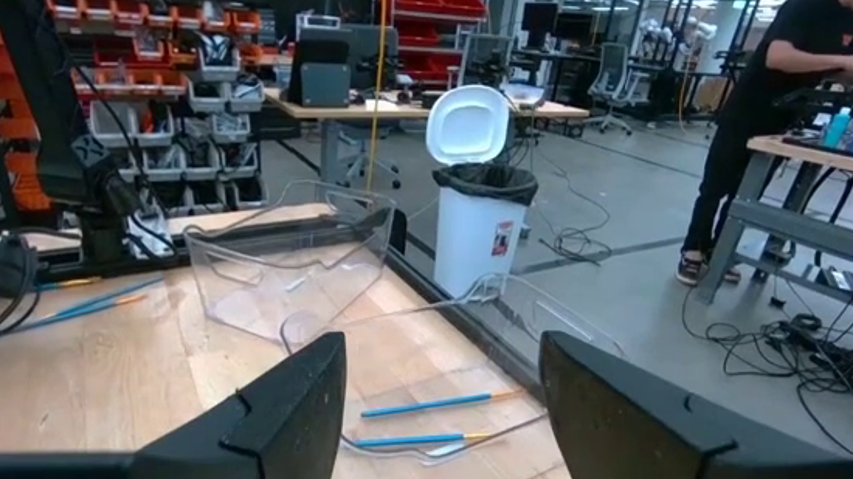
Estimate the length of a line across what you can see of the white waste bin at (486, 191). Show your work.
Actual size ≈ 41.8 cm
Edge pixels: (440, 192), (536, 187)
Apparent size = √((536 − 440)² + (192 − 187)²) = 96 px
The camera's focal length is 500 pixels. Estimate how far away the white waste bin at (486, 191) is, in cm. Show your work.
Depth = focal length × actual size / apparent size = 500 × 41.8 / 96 = 217.7 cm
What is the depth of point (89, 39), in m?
1.940
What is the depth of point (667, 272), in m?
2.840
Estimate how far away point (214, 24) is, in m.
2.046
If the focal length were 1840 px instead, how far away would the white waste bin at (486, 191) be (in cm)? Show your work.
Depth = focal length × actual size / apparent size = 1840 × 41.8 / 96 = 801.2 cm
